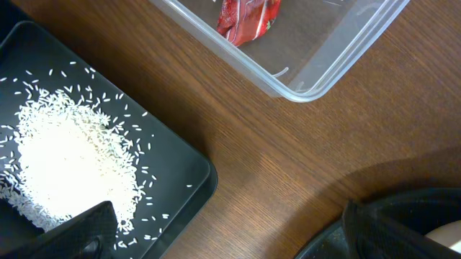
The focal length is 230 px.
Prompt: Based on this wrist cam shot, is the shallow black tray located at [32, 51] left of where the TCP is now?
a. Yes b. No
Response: a. Yes

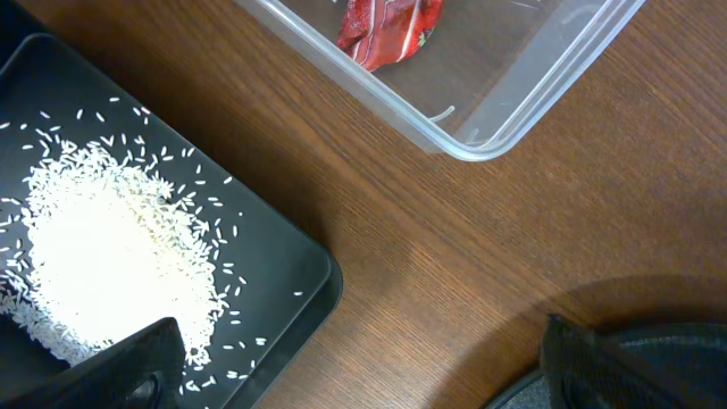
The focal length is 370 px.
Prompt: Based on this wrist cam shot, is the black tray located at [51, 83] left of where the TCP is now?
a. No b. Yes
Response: b. Yes

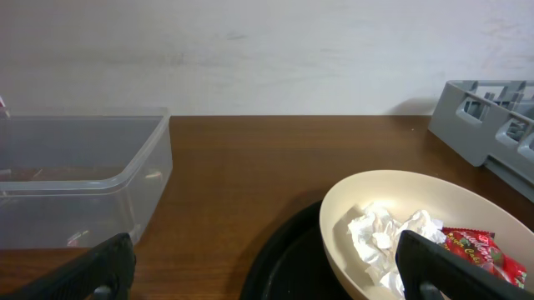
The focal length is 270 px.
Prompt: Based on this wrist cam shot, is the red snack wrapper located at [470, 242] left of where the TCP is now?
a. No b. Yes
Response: a. No

